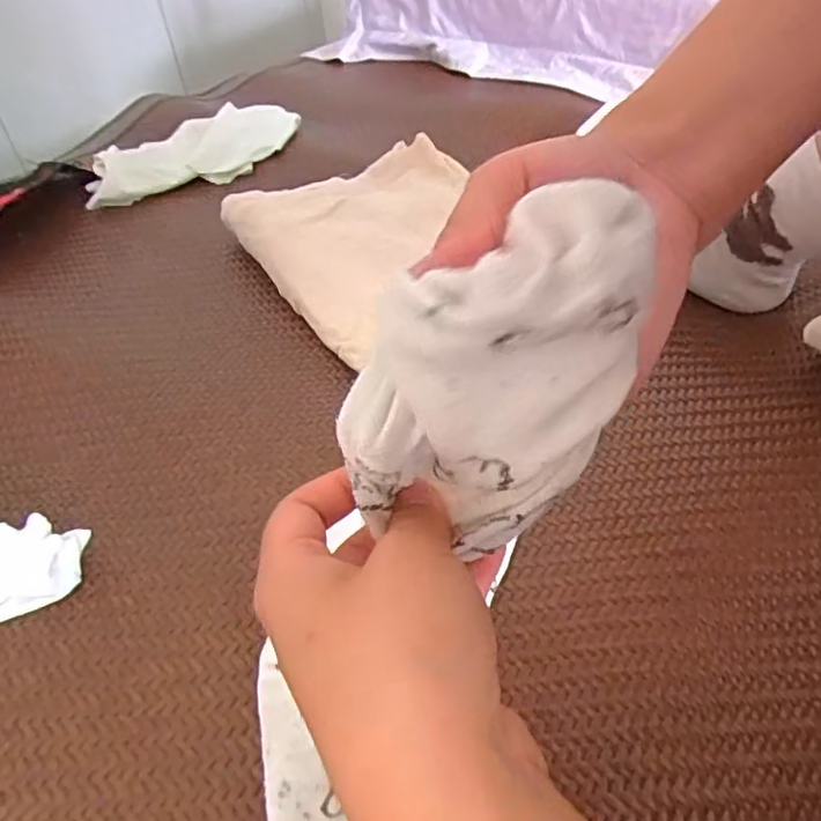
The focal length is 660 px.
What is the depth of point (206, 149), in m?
0.624
